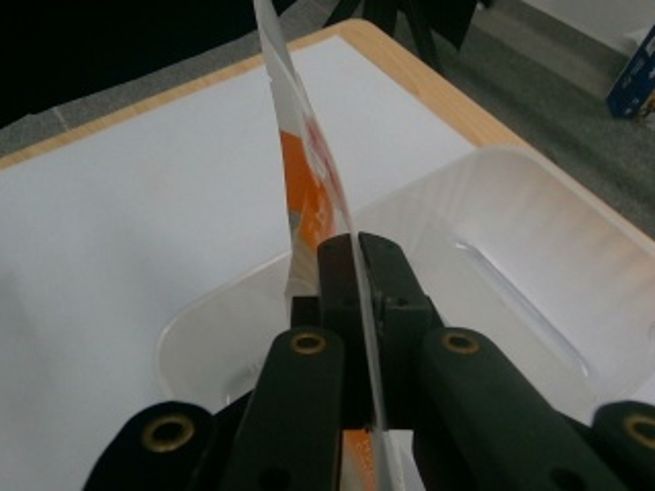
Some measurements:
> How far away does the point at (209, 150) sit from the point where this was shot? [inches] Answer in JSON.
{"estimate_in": 14.7}
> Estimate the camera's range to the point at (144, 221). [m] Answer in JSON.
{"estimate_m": 0.333}
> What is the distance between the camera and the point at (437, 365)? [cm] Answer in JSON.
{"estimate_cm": 6.7}
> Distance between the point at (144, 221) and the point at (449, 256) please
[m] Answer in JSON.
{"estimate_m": 0.223}
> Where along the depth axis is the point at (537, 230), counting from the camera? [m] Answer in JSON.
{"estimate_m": 0.274}
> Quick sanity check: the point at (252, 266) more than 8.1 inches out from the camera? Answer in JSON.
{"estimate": true}
